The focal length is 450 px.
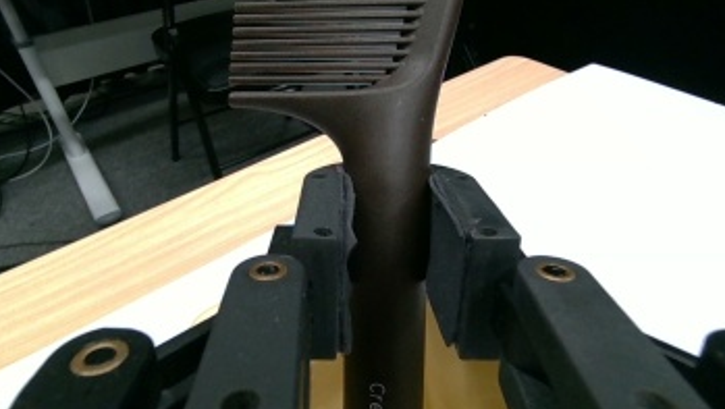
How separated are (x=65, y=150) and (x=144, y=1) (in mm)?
538

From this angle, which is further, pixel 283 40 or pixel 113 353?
pixel 283 40

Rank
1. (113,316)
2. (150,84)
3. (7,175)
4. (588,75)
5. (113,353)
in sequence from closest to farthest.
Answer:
(113,353), (113,316), (588,75), (7,175), (150,84)

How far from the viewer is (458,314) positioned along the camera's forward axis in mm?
82

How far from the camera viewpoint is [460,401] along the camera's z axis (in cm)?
17.3

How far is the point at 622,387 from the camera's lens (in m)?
0.05

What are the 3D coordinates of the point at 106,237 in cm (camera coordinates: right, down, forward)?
(-18.4, 2.4, 32.1)

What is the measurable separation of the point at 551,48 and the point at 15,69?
5.243ft

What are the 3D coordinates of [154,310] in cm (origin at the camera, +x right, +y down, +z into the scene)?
(-11.6, 5.9, 25.0)

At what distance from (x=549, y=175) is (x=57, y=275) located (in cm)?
35.4

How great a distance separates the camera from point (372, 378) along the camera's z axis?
0.328 feet

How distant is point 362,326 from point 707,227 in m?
0.31

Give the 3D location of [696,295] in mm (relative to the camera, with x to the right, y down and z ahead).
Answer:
(193, 53, 261)

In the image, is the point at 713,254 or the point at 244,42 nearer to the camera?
the point at 244,42

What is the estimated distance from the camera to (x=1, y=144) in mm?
1464

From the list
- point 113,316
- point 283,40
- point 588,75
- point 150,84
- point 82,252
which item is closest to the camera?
point 283,40

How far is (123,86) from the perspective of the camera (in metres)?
1.74

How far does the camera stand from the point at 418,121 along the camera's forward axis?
0.319ft

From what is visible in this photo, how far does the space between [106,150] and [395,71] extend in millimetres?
1605

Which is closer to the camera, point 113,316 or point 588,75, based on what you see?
point 113,316

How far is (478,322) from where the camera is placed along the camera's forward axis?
0.08 m

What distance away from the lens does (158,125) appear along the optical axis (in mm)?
1574

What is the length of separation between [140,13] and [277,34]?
1607 millimetres
